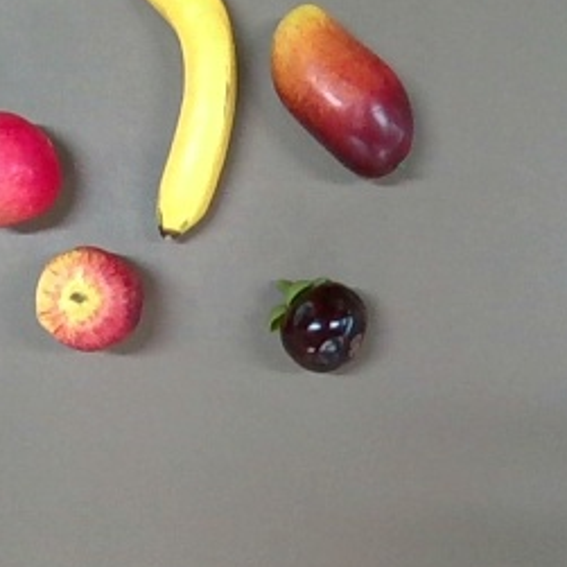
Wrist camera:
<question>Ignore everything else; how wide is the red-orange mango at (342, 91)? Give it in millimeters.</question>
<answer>Probably around 62 millimeters.</answer>
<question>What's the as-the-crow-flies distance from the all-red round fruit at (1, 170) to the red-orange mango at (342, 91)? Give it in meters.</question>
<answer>~0.223 meters</answer>
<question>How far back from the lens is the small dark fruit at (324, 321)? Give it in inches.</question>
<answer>It's roughly 22.5 inches from the lens.</answer>
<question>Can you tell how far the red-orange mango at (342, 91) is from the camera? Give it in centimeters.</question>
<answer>55.0 centimeters.</answer>
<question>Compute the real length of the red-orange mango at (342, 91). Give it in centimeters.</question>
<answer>11.6 centimeters or so.</answer>
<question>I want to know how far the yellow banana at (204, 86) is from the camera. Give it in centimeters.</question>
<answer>It's roughly 56.8 centimeters from the lens.</answer>
